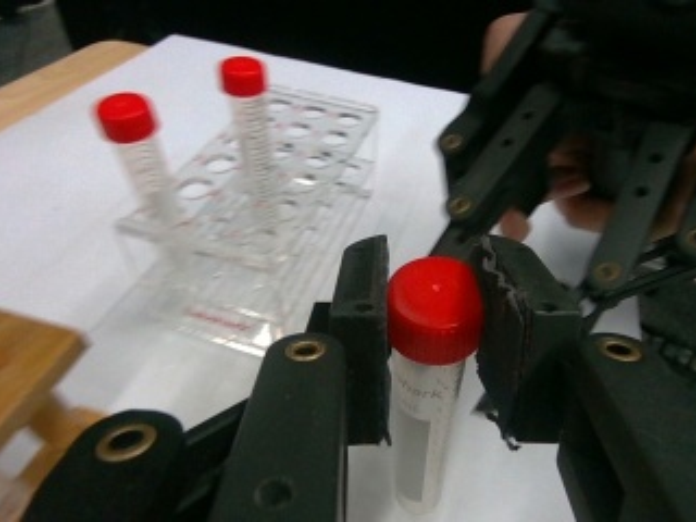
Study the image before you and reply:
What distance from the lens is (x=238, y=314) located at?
0.809 ft

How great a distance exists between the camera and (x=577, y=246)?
0.320 m

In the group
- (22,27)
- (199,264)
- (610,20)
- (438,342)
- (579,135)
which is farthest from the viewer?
(22,27)

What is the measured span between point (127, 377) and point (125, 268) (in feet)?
0.262

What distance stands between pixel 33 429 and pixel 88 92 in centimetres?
37.6

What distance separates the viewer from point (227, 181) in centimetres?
25.3

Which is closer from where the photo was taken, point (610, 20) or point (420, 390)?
point (420, 390)

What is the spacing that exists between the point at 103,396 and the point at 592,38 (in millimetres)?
258

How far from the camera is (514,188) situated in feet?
0.499

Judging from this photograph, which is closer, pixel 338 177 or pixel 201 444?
pixel 201 444

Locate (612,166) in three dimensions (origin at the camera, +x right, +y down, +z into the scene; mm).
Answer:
(103, -37, 174)

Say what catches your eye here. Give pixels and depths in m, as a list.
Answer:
- red-capped tube (433,316): 0.082 m

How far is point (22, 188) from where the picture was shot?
1.165 ft

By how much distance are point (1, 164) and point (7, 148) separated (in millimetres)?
21

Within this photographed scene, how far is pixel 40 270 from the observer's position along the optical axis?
30.1cm

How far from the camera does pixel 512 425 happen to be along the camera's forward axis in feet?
0.243

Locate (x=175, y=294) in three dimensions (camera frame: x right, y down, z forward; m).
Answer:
(-0.092, 0.018, 0.261)

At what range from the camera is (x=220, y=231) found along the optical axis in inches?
8.88
